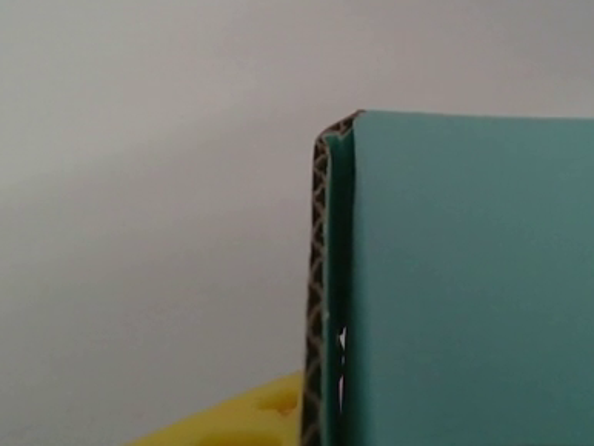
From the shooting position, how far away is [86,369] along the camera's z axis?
146 millimetres

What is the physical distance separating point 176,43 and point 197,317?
108mm

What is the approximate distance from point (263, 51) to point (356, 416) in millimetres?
162

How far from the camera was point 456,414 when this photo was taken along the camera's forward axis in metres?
0.070

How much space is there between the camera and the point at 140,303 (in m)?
0.156

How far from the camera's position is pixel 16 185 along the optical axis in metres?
0.178

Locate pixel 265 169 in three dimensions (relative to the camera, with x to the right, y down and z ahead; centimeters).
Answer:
(-0.9, -1.6, 18.1)

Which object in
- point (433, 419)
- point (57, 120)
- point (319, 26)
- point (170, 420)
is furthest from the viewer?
point (319, 26)

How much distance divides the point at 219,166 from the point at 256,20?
0.237ft

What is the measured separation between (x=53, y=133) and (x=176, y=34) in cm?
5.9

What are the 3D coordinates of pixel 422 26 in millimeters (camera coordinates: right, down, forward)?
(48, -75, 222)

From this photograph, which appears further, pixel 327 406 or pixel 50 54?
pixel 50 54

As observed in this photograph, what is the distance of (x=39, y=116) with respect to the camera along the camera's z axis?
0.634ft

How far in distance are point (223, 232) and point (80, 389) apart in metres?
0.052

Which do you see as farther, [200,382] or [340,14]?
[340,14]

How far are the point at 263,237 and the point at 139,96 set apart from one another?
0.229 ft

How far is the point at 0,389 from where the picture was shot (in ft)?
0.471

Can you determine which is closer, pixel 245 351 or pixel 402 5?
pixel 245 351

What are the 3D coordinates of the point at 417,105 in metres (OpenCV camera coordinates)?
(0.040, -0.039, 0.197)

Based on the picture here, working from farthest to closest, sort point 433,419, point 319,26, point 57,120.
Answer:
point 319,26 > point 57,120 > point 433,419

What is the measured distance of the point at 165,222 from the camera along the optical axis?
0.170 m

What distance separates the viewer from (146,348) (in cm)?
14.9

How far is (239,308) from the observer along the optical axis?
0.155 meters
